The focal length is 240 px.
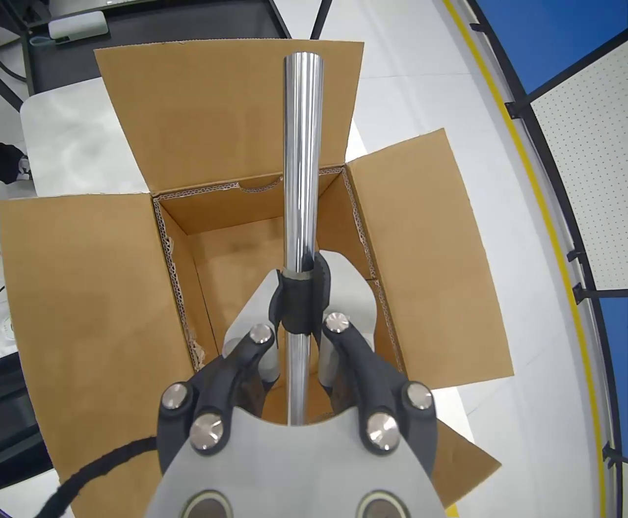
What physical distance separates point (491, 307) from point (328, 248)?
0.242m

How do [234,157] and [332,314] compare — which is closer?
[332,314]

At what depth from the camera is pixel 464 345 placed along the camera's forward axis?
270 millimetres

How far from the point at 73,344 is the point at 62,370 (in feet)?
0.069

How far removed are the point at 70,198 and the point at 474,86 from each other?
240.5cm

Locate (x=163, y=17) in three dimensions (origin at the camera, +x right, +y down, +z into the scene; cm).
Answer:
(-44.3, -73.8, 65.4)

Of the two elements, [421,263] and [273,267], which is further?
[273,267]

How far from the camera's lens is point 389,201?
0.291 m

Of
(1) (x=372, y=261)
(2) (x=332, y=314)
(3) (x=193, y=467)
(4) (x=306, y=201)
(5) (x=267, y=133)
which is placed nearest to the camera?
(3) (x=193, y=467)

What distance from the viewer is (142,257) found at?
8.74 inches

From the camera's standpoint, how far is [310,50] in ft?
0.680

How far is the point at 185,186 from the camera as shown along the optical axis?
248mm

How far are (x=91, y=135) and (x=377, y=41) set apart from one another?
5.920 ft

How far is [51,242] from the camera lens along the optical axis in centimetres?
18.5

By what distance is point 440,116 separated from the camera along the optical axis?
59.05 inches

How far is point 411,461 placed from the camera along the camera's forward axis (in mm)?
49

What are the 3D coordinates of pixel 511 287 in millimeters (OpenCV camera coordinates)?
(1331, 202, 1473)

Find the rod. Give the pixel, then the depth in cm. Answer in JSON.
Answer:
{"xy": [300, 147], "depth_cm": 10.7}
